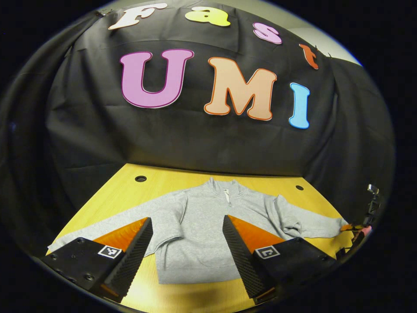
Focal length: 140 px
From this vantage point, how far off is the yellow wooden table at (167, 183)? 539 millimetres
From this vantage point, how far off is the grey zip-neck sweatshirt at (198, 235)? 303 millimetres
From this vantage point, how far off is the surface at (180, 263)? 213 millimetres
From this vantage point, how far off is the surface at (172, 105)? 520 millimetres
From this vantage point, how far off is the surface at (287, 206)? 402 millimetres
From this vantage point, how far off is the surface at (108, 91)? 438 millimetres
